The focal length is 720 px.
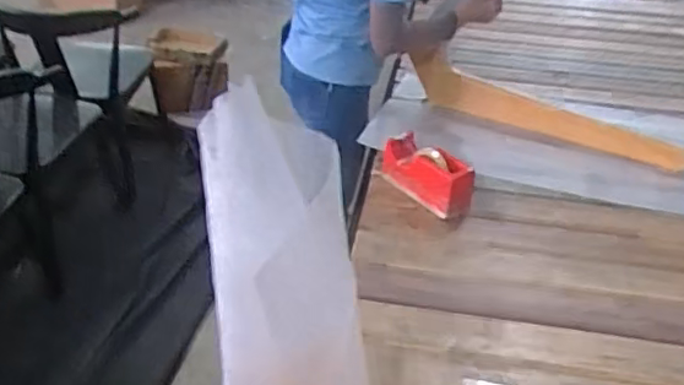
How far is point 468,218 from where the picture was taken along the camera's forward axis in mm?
1548

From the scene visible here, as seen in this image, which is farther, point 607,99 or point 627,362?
point 607,99

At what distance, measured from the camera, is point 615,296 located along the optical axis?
1373 mm

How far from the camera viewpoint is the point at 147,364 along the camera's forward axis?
7.984ft

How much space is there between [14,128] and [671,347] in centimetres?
204.1

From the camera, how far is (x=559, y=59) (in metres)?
2.380

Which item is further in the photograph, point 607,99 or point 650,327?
point 607,99

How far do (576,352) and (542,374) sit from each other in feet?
0.295

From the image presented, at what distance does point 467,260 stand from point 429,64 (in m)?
0.836

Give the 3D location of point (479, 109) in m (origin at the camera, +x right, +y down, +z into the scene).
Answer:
(0.399, -0.240, 2.074)

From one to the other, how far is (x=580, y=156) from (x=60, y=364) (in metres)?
1.725

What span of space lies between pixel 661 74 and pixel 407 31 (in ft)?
3.494

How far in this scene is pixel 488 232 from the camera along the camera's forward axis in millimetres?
1527

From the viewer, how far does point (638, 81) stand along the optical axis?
2.302 m

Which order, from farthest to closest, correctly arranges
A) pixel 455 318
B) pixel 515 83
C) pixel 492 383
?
pixel 515 83 > pixel 455 318 > pixel 492 383

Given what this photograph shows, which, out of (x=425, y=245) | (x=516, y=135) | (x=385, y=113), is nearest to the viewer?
(x=425, y=245)

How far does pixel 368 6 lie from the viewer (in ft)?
5.763

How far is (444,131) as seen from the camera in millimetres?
1846

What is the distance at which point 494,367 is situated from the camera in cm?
120.5

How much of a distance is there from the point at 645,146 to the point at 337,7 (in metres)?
0.859

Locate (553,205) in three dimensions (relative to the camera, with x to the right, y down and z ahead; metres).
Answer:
(0.486, 0.030, 1.648)

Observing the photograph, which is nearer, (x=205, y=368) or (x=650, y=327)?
(x=650, y=327)

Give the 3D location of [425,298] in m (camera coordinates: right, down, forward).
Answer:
(0.158, 0.200, 1.352)
